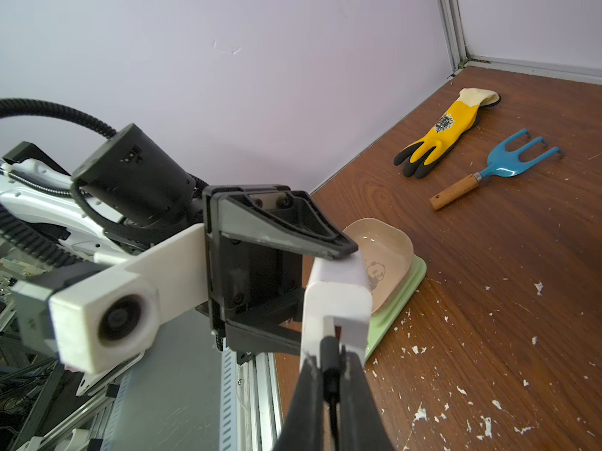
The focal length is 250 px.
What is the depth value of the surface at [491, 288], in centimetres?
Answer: That's 31.1 centimetres.
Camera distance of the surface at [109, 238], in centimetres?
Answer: Its depth is about 25.8 centimetres.
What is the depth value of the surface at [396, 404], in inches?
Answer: 12.2 inches or so.
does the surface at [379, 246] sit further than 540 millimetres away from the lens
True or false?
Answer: False.
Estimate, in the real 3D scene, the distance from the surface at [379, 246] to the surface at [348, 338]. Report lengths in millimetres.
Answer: Looks like 324 millimetres.
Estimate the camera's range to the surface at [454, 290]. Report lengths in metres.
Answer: The depth is 0.339 metres.
